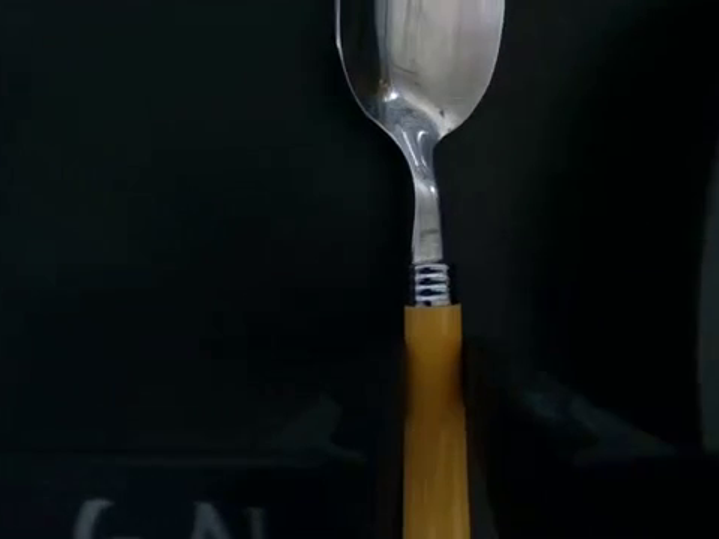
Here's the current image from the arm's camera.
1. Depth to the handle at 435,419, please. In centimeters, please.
approximately 10.2 cm
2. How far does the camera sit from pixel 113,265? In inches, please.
approximately 4.0 in
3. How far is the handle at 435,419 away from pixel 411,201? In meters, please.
approximately 0.049 m
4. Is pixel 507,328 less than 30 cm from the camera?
yes
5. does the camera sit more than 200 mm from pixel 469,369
no
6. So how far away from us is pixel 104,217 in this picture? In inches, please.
approximately 3.9 in
